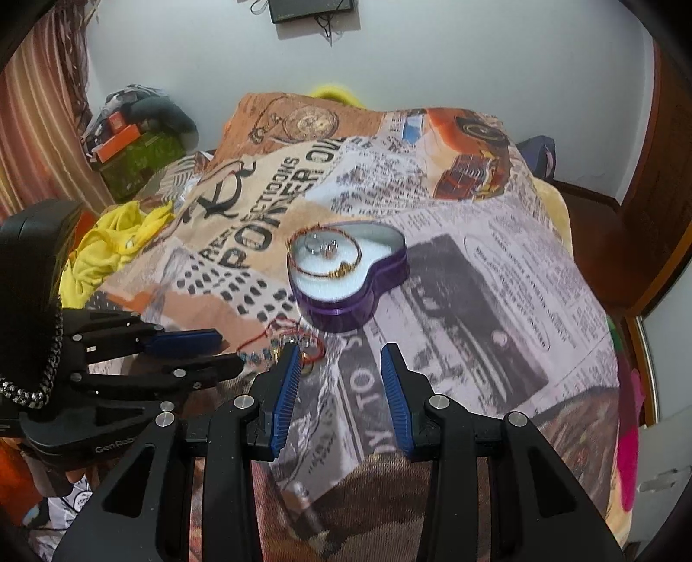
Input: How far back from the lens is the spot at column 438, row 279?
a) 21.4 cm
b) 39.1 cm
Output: a) 21.4 cm
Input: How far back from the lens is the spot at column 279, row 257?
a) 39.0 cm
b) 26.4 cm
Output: b) 26.4 cm
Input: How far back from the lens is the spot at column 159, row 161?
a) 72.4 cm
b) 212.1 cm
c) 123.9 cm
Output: c) 123.9 cm
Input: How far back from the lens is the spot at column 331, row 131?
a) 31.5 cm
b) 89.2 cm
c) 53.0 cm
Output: c) 53.0 cm
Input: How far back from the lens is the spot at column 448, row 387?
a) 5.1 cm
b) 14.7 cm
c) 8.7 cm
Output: b) 14.7 cm
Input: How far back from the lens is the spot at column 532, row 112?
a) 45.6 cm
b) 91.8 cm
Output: b) 91.8 cm
